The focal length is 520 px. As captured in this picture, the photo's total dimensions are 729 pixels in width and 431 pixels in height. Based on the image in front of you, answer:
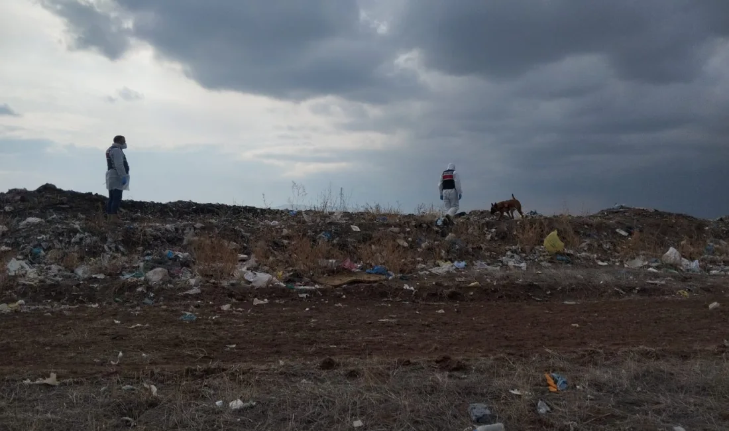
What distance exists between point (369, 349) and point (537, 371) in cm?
122

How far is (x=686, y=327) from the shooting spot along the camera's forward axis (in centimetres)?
480

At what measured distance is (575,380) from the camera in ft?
10.5

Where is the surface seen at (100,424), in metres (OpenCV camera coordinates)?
(-1.30, 1.03, 2.59)

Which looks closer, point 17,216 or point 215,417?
point 215,417

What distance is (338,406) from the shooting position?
2.78 metres

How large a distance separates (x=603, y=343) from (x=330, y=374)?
2278mm

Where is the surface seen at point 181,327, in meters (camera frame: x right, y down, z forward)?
(-1.59, 0.97, 4.54)

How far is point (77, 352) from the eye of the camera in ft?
12.3

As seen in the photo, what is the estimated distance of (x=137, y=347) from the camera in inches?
154

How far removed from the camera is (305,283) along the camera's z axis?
22.4 feet

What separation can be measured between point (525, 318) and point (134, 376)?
11.9 feet

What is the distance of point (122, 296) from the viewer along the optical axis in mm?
5945

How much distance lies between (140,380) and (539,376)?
2.40m

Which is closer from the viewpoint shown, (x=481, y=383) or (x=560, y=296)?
(x=481, y=383)

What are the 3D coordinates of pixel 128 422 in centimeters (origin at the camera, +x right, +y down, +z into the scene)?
(-120, 105, 267)

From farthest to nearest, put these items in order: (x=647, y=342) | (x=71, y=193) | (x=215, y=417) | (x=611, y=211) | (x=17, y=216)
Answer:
1. (x=611, y=211)
2. (x=71, y=193)
3. (x=17, y=216)
4. (x=647, y=342)
5. (x=215, y=417)

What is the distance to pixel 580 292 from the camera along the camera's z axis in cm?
692

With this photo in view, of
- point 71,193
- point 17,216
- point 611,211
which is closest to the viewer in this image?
point 17,216

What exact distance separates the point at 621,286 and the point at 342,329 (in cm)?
445

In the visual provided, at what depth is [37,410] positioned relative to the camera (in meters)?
2.69

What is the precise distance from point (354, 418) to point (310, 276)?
14.5 ft

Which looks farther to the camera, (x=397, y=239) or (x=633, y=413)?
(x=397, y=239)
